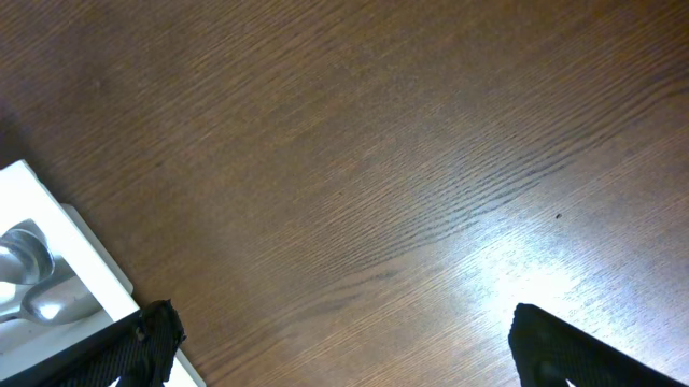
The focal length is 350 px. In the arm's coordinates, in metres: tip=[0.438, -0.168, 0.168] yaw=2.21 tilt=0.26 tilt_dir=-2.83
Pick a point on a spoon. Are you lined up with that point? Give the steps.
Spoon: at (58, 302)
Going straight down, the gripper lands at: (322, 197)
Error right in the image ~ -0.189 m
Error up in the image ~ -0.072 m
Image right, in the arm's axes = (cos(yaw), sin(yaw)) = (cos(2.21), sin(2.21)) = (-0.597, 0.803)
Image up, in the arm's axes = (-sin(yaw), cos(yaw)) = (-0.803, -0.597)
Move = error right * image right + error up * image up = -0.189 * (-0.597, 0.803) + (-0.072) * (-0.803, -0.597) = (0.171, -0.109) m
Goal = tip + move = (0.438, -0.168) + (0.171, -0.109) = (0.609, -0.277) m
Length of the move = sqrt(0.171**2 + (-0.109)**2) = 0.203 m
Lined up (within 0.02 m)? 0.203 >= 0.02, so no
